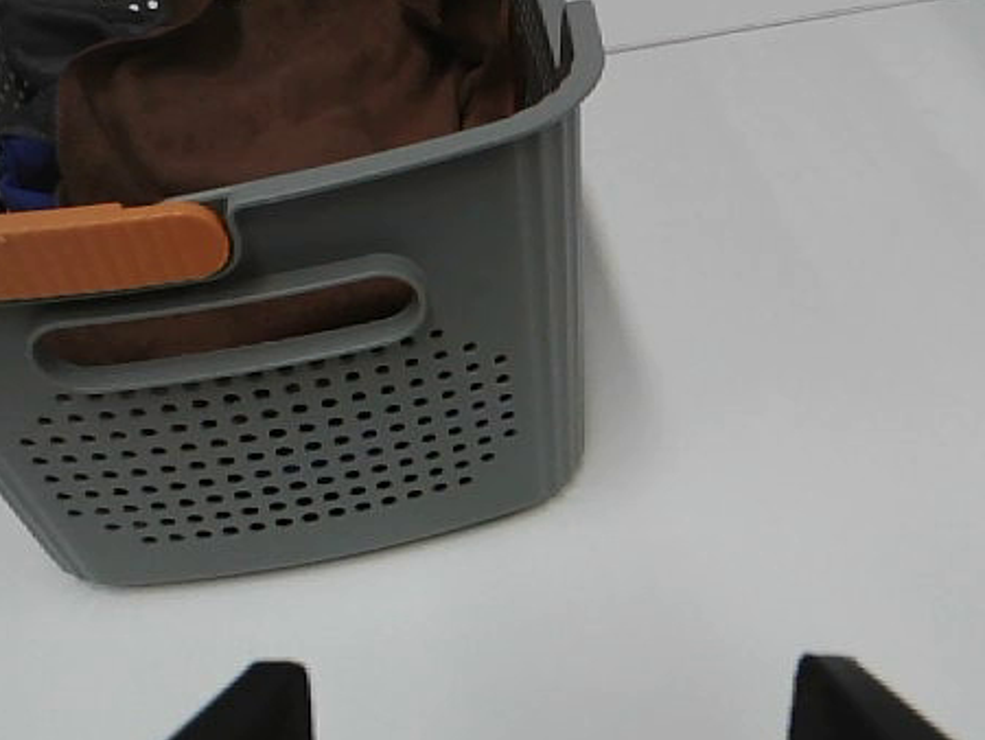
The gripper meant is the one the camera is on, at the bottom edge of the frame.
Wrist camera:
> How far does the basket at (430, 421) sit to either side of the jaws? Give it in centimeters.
About 3.9 centimeters to the left, I think.
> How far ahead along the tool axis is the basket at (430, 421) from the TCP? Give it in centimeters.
I'd say 27.7 centimeters.
